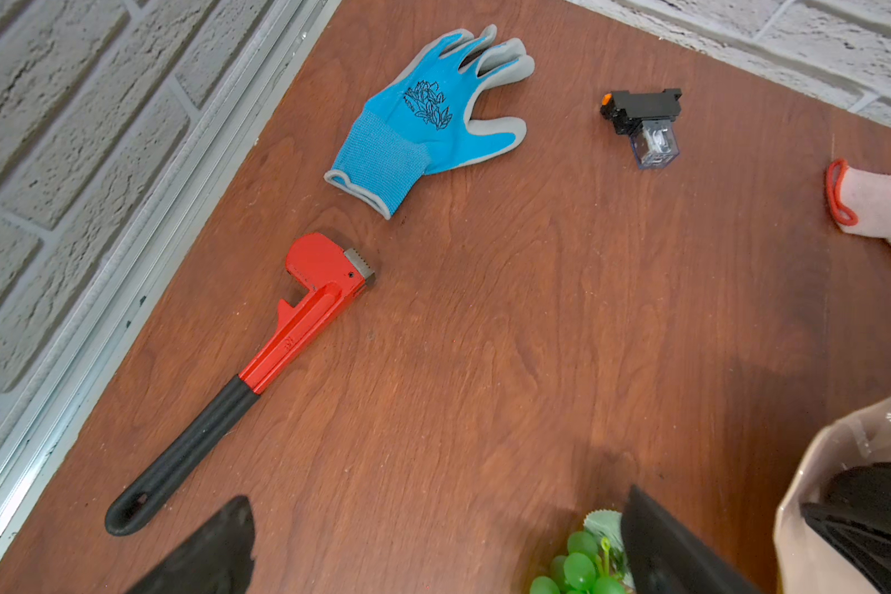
Counting items across the picture from one side, which side, left or right, should you count from for the green grapes located at (579, 585) to be counted after the red pipe wrench located at (308, 309)?
left

If the green grapes located at (579, 585) and the red pipe wrench located at (308, 309) got mixed up and traded places, where would the red pipe wrench located at (308, 309) sit relative to the green grapes located at (579, 585) afterward, right or left?
right

